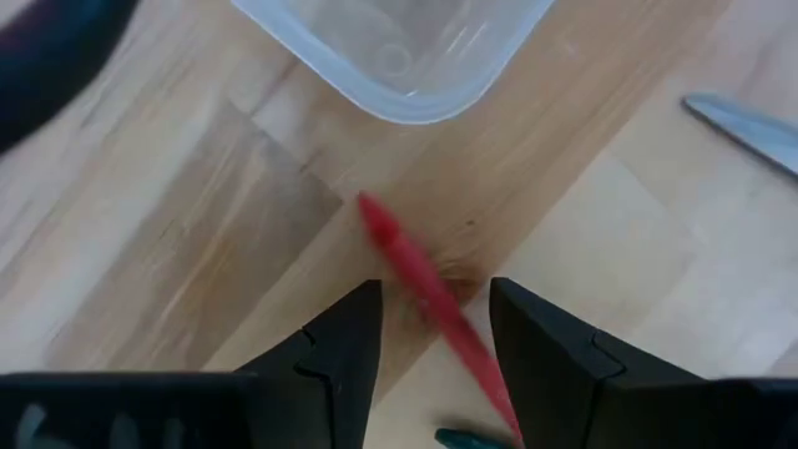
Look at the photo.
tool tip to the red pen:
6 millimeters.
